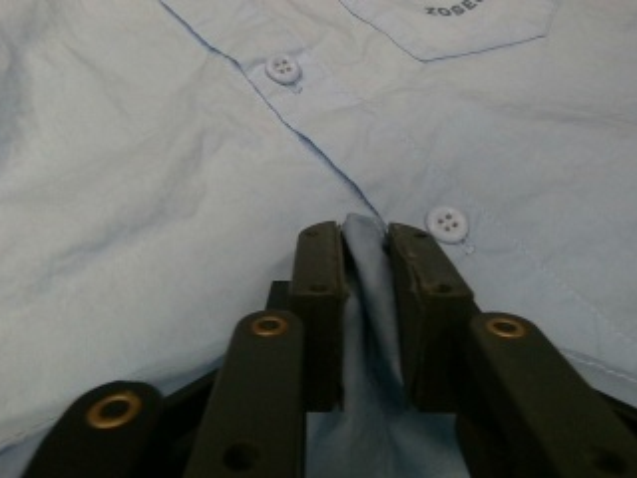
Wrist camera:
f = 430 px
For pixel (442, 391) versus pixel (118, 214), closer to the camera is pixel (442, 391).
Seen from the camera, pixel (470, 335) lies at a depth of 6.9 cm.
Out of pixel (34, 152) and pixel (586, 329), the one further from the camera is pixel (34, 152).
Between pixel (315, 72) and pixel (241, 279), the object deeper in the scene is pixel (315, 72).
